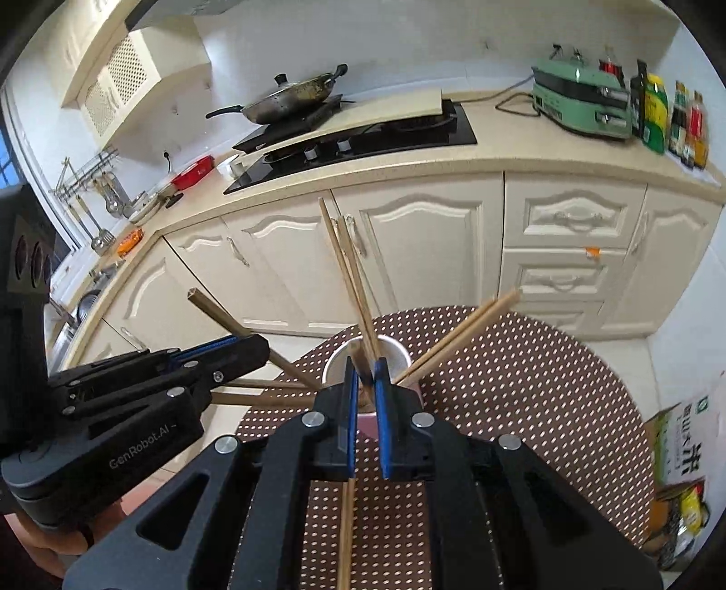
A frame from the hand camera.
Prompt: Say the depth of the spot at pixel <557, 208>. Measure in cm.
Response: 50.6 cm

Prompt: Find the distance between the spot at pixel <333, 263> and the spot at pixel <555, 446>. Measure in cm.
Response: 74.0 cm

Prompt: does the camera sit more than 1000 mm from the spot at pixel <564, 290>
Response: No

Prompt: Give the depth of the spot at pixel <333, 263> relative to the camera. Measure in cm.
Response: 84.2 cm

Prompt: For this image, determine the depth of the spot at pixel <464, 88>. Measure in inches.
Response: 30.2 in

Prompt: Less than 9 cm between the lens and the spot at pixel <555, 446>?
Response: No

